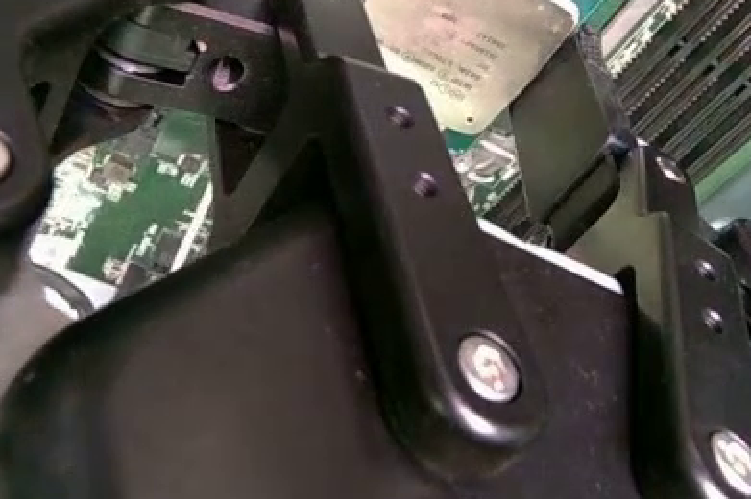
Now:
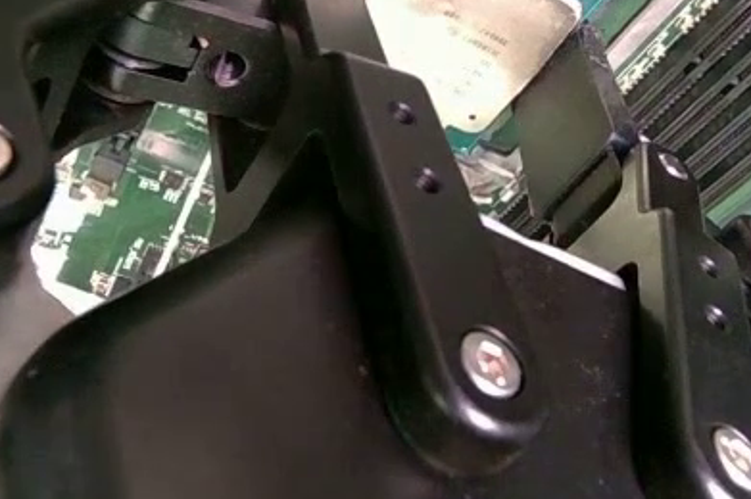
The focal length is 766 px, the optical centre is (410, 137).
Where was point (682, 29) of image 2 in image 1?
[667, 16]
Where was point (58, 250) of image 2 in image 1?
[73, 238]
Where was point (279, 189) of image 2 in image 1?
on the gripper
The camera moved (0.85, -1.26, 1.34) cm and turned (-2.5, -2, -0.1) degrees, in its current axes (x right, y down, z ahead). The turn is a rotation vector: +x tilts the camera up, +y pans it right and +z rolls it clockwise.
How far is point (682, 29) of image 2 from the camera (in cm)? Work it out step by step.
Same point in image 1: (667, 16)
Lens distortion: small
Without the rotation = (667, 16) rotated by (2.5, 2, 0.1) degrees = (700, -20)
Shift in y = -20 - 29 = -49 px
Pixels from centre = -20 - 137 = -157 px
Depth = (focal length · move down - pixels from centre · move ahead) / shift = (766 · (-1.26) - (-157) · 1.34) / (-49) = (-965.16 - (-210.38)) / (-49) = -754.78 / (-49) = 15.4 cm
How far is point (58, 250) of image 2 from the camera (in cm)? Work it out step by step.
Same point in image 1: (73, 238)
Lens distortion: small
Without the rotation = (73, 238) rotated by (2.5, 2, 0.1) degrees = (106, 202)
Shift in x = 106 - 58 = 48 px
Pixels from centre = 106 - 410 = -304 px
Depth = (focal length · move right - pixels from centre · move ahead) / shift = (766 · 0.85 - (-304) · 1.34) / 48 = (651.1 - (-407.36)) / 48 = 1058.46 / 48 = 22.1 cm
